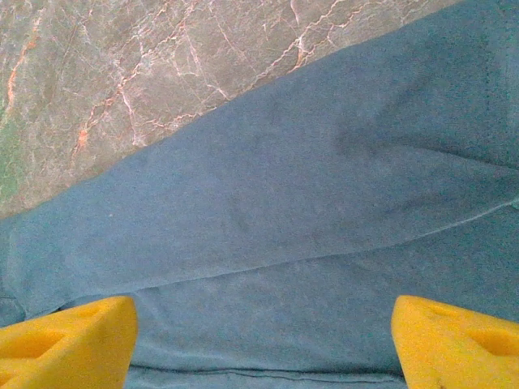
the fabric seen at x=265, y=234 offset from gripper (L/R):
right 0.001 m
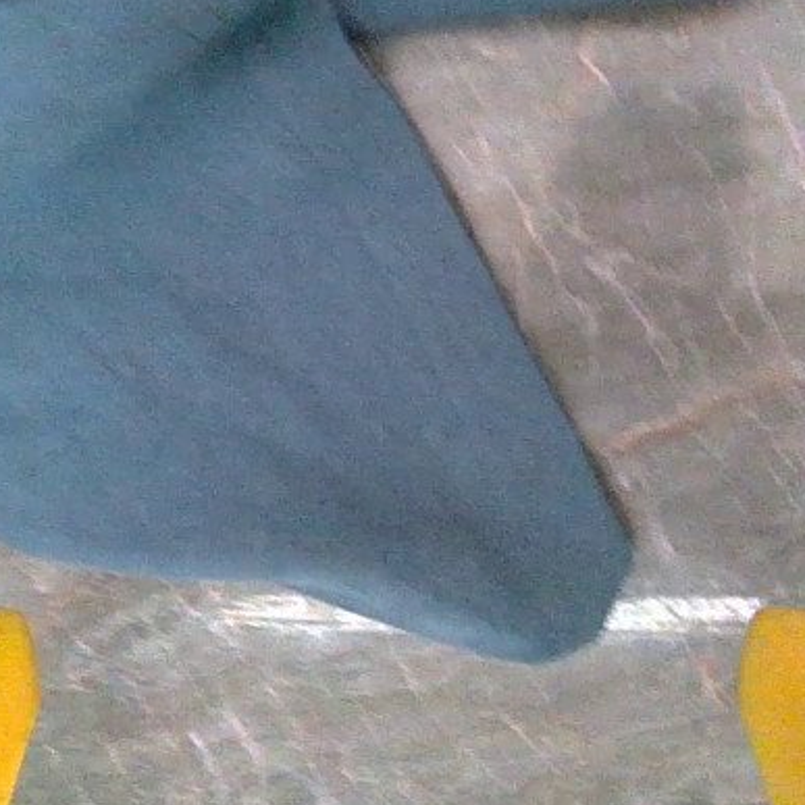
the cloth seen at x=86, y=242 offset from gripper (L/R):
left 0.065 m
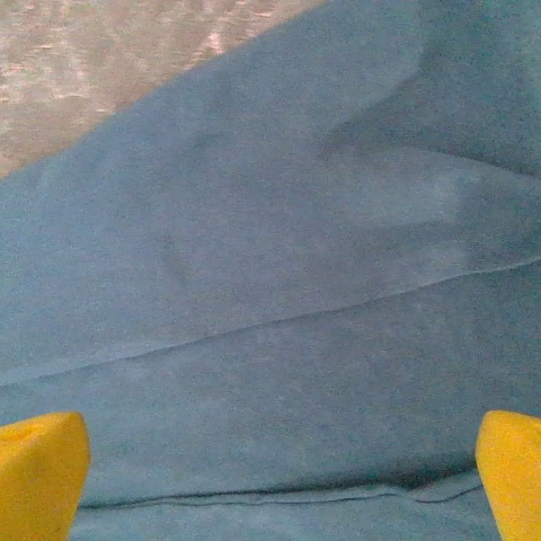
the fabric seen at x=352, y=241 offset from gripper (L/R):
right 0.025 m
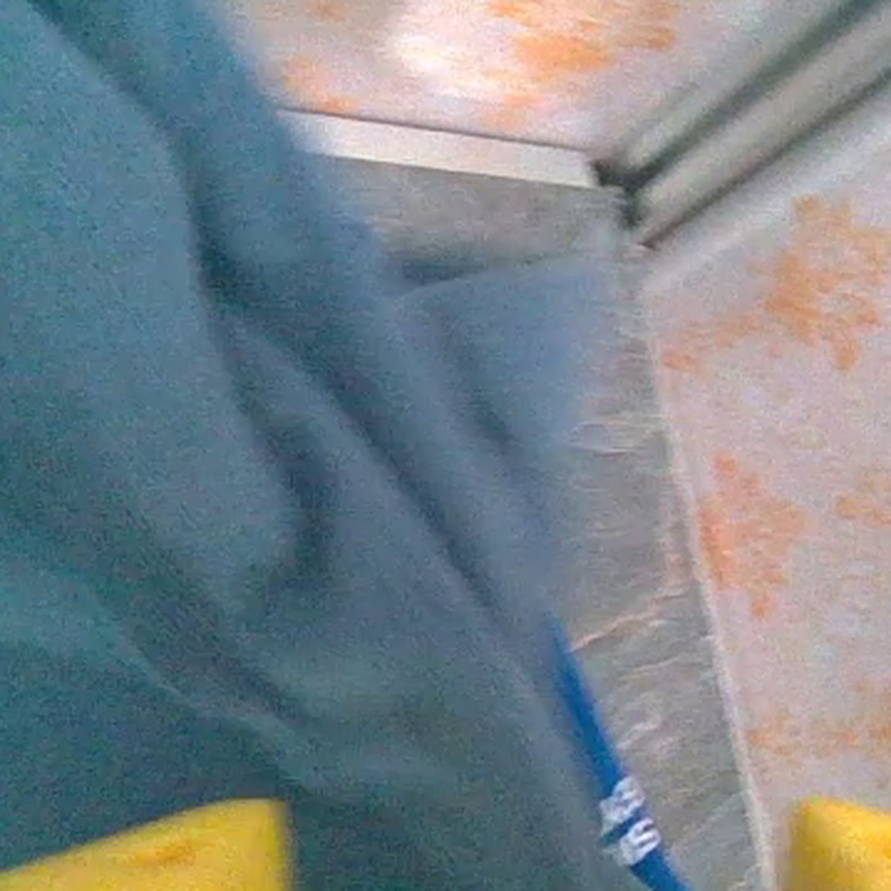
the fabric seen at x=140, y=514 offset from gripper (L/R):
left 0.053 m
